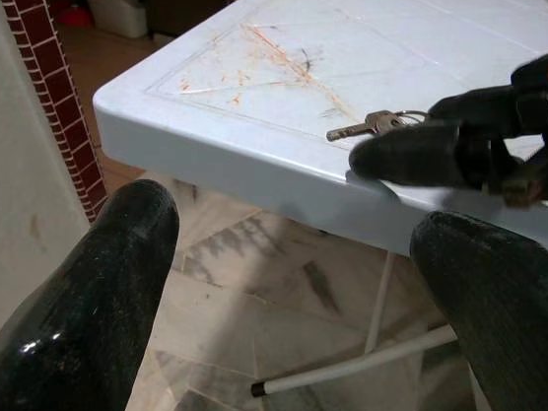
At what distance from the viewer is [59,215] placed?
30.49 inches

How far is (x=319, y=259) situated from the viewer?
3.420ft

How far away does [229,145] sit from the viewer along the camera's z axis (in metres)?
0.233

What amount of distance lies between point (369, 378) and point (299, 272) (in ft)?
0.946

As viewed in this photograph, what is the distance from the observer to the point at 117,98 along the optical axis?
260mm

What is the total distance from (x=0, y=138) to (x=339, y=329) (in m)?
0.756

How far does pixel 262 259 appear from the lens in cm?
102.7

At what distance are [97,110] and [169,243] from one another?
0.201m

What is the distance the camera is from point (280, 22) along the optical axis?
1.221 ft

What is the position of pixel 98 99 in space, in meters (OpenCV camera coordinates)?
(-0.116, -0.070, 0.258)

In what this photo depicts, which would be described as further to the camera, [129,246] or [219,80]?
[219,80]

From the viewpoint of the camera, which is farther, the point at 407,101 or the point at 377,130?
the point at 407,101

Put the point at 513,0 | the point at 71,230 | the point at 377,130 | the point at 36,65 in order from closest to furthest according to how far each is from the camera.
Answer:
the point at 377,130 < the point at 513,0 < the point at 36,65 < the point at 71,230

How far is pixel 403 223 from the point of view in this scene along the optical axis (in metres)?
0.217

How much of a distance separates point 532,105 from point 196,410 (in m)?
0.829

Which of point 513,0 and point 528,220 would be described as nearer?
point 528,220

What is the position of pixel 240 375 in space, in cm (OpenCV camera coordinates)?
(-7.1, 35.5, 84.5)

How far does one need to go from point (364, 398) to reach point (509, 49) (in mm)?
718

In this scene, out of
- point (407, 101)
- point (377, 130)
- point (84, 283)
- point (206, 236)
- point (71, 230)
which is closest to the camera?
point (84, 283)

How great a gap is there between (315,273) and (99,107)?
82.1cm

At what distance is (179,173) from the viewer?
26.3 cm

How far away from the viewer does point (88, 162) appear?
0.761 metres

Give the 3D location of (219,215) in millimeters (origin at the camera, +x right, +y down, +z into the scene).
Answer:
(-156, 26, 1121)
